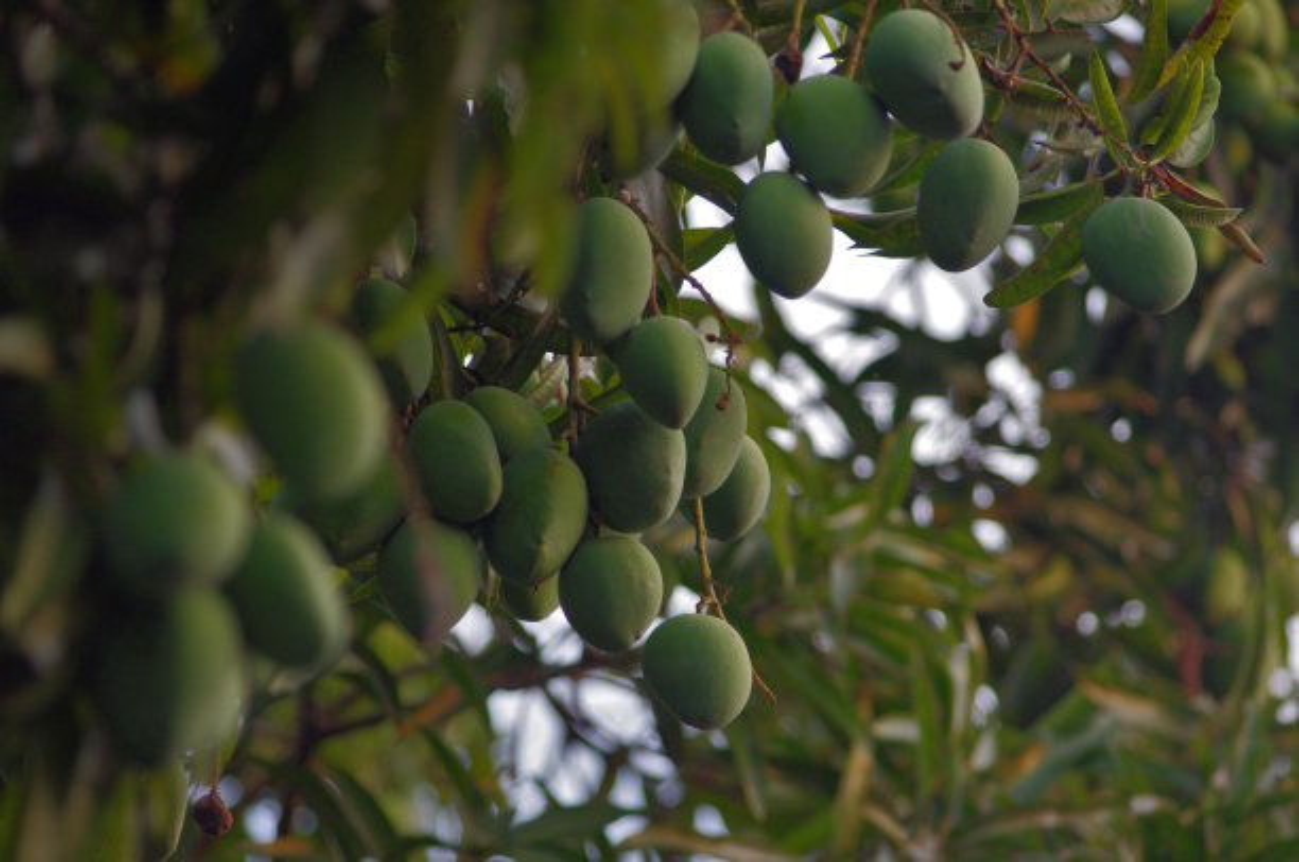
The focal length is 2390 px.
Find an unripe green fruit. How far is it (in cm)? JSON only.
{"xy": [315, 408], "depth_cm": 115.0}
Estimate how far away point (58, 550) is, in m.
1.135
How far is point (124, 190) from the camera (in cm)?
121.1
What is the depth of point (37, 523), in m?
1.127
